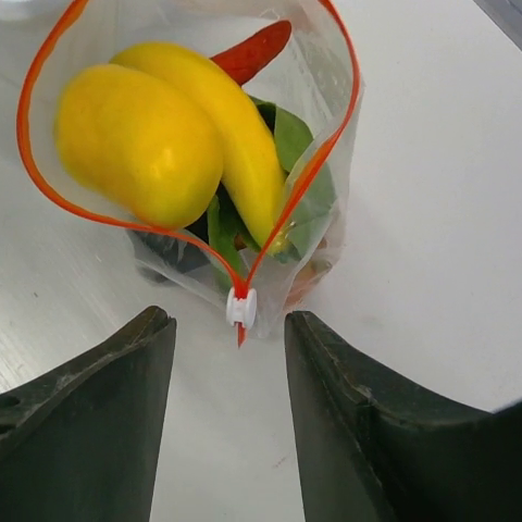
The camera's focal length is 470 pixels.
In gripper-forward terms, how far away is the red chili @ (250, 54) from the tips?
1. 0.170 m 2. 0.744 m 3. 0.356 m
1. 0.170 m
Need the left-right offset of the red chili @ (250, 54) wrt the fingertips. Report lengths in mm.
10 mm to the right
